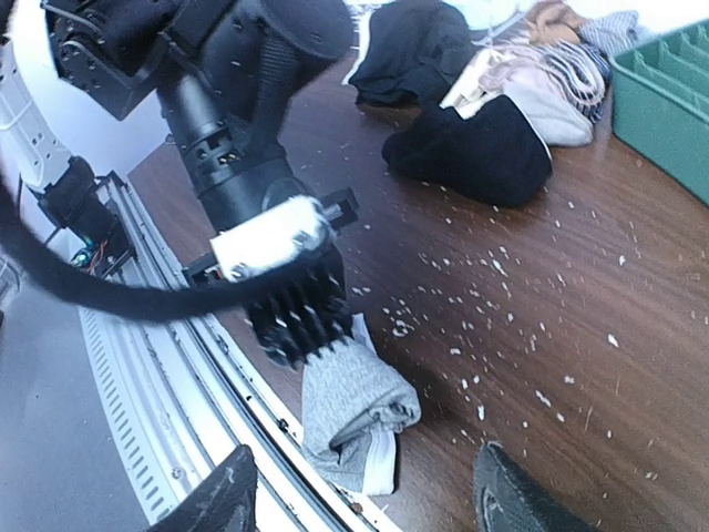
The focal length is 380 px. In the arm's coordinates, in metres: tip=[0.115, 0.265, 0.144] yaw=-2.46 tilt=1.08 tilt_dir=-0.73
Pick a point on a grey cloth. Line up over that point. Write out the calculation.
Grey cloth: pixel (358, 401)
Going straight down, the gripper lands at: (430, 485)
Error right in the image ≈ -0.024 m
Error up in the image ≈ 0.040 m
Image right, in the arm's axes = (cos(yaw), sin(yaw)) = (cos(-2.46), sin(-2.46)) = (-0.777, -0.630)
Image up, in the arm's axes = (-sin(yaw), cos(yaw)) = (0.630, -0.777)
Move = error right · image right + error up · image up = -0.024 · (-0.777, -0.630) + 0.040 · (0.630, -0.777) = (0.044, -0.016) m
New position = tip + move = (0.115, 0.265) + (0.044, -0.016) = (0.159, 0.249) m
Distance to move = √(0.044² + (-0.016)²) = 0.047 m
Lined up to begin with (within 0.02 m)? 0.047 ≥ 0.02, so no
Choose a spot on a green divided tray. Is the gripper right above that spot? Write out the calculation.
Green divided tray: pixel (660, 78)
Going straight down, the gripper lands at: (430, 485)
Error right in the image ≈ 0.282 m
Error up in the image ≈ 0.277 m
Image right, in the arm's axes = (cos(yaw), sin(yaw)) = (cos(-2.46), sin(-2.46)) = (-0.777, -0.630)
Image up, in the arm's axes = (-sin(yaw), cos(yaw)) = (0.630, -0.777)
Move = error right · image right + error up · image up = 0.282 · (-0.777, -0.630) + 0.277 · (0.630, -0.777) = (-0.045, -0.393) m
New position = tip + move = (0.115, 0.265) + (-0.045, -0.393) = (0.070, -0.128) m
Distance to move = √((-0.045)² + (-0.393)²) = 0.396 m
Lined up (within 0.02 m)? 0.396 ≥ 0.02, so no
